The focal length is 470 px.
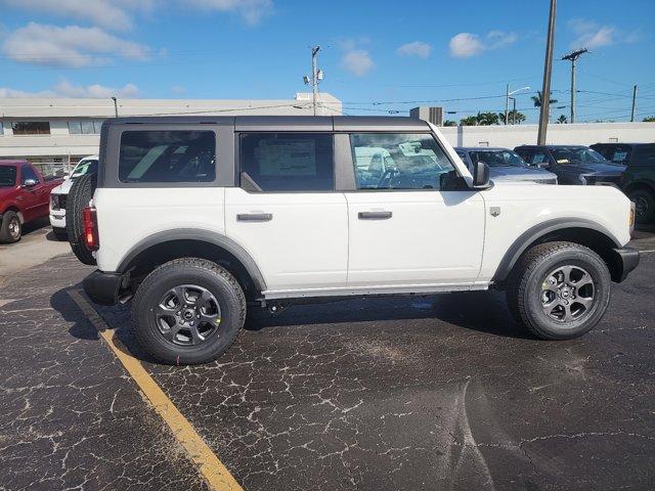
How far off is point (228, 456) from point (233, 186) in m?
1.99

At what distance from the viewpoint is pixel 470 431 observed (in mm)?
2900

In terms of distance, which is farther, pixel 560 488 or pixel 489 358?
pixel 489 358

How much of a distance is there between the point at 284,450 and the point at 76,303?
4.02 metres

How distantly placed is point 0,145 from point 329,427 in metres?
52.2

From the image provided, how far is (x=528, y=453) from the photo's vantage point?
2.67 meters

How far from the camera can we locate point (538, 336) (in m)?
4.18

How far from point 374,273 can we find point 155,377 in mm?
1928

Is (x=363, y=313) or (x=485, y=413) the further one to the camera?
(x=363, y=313)

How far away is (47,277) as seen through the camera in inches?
273

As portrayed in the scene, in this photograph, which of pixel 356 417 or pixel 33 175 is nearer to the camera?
pixel 356 417

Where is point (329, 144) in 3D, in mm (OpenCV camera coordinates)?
(13, -836, 3893)

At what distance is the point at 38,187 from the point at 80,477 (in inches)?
414

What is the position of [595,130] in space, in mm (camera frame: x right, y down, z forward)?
(18992, -8171, 33312)

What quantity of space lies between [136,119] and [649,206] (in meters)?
10.7

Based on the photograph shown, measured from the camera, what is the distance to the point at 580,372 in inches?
143

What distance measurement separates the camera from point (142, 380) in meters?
3.62

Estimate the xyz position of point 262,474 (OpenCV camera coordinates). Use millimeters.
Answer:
(-352, 1238, 2541)

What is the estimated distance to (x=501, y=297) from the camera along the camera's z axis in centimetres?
561

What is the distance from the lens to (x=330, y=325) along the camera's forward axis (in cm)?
474

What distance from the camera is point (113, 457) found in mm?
2695

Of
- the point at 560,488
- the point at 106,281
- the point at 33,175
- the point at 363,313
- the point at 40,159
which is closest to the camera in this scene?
the point at 560,488

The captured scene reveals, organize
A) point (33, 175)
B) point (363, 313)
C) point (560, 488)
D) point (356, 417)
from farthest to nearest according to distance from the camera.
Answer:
point (33, 175), point (363, 313), point (356, 417), point (560, 488)
